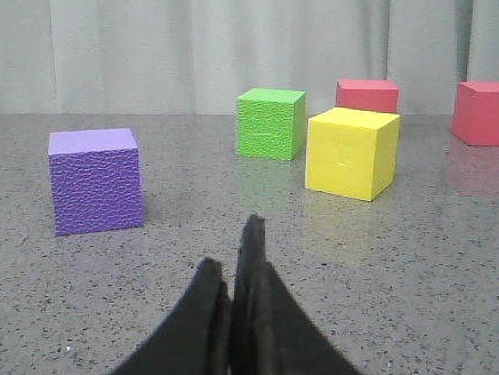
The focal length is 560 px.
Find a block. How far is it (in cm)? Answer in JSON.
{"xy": [93, 164], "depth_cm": 38.2}
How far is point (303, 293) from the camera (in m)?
0.321
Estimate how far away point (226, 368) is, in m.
0.098
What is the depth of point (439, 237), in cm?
39.5
